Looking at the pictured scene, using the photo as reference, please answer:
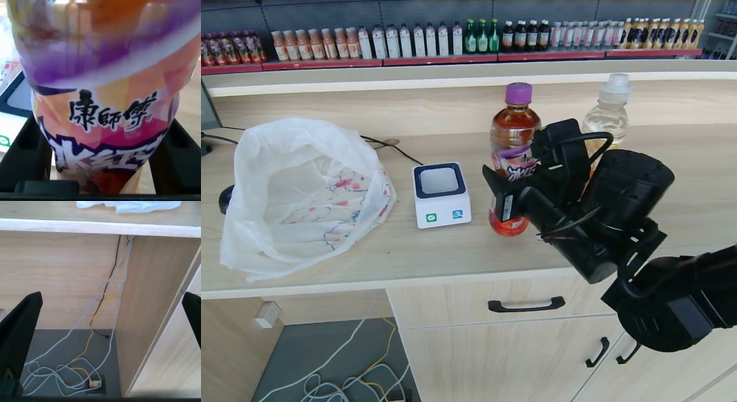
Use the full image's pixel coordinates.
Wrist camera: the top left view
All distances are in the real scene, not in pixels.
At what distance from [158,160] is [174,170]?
0.055 ft

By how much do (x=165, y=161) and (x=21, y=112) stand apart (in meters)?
0.170

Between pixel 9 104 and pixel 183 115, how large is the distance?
0.260 m

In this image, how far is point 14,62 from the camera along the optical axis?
347mm

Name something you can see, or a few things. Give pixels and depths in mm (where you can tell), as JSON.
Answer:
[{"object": "bottle", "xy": [113, 82]}, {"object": "scanner", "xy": [7, 113], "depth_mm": 204}]

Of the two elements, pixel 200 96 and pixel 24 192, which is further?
pixel 200 96

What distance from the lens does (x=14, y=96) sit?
228mm

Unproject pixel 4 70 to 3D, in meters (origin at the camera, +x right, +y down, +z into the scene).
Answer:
(-0.169, -0.052, 0.318)

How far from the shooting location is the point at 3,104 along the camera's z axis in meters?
0.217

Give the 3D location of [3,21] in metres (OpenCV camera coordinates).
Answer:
(-0.195, -0.160, 0.364)

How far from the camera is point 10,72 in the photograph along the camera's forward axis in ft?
1.075

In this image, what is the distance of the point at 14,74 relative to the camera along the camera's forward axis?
34.2 cm

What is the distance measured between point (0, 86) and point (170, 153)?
301 millimetres

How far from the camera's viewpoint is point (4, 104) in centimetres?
21.6

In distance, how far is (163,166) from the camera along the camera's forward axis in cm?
8.7

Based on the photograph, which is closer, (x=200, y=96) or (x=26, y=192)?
(x=26, y=192)

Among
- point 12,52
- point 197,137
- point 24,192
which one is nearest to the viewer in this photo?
point 24,192

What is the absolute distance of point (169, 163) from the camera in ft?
0.266
